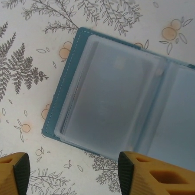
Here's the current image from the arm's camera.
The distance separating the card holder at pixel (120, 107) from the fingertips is 7.4 cm.
